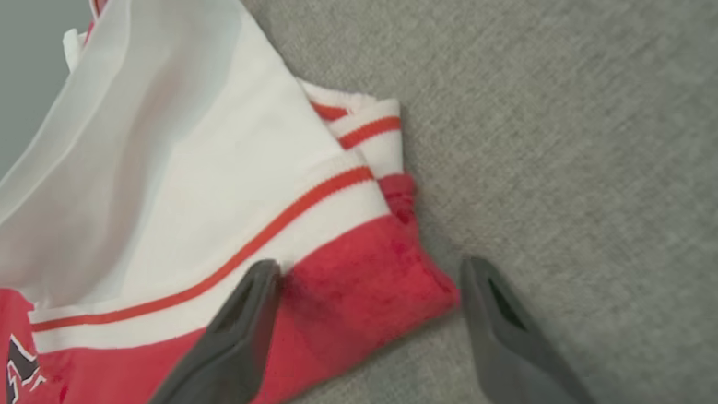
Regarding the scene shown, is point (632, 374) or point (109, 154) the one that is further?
point (109, 154)

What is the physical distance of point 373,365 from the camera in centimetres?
10.4

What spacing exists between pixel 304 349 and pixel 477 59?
79mm

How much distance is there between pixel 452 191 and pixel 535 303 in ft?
0.096

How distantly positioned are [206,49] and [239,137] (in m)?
0.036

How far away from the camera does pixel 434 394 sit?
0.308ft

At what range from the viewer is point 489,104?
99mm

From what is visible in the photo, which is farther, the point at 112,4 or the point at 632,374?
the point at 112,4

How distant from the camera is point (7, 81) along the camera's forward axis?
64.4 cm

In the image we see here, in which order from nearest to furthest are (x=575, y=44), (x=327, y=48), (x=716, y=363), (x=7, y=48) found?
(x=716, y=363)
(x=575, y=44)
(x=327, y=48)
(x=7, y=48)

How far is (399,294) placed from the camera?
0.097m

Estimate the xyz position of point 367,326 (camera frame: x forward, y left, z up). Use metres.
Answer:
(0.102, -0.002, -0.028)

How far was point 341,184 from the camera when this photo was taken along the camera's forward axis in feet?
0.342

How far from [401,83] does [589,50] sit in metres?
0.043

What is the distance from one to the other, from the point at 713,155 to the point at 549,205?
0.086ft

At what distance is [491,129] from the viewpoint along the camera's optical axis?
97 millimetres

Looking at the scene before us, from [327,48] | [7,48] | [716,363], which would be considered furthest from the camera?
[7,48]

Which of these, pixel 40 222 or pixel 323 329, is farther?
pixel 40 222

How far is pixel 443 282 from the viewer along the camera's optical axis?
3.75 inches

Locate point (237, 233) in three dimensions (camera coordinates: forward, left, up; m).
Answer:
(0.128, 0.034, -0.009)

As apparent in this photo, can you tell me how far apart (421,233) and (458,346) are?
0.085ft

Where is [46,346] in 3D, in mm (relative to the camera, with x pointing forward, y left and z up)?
(172, 124, -57)

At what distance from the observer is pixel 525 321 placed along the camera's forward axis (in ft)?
0.259
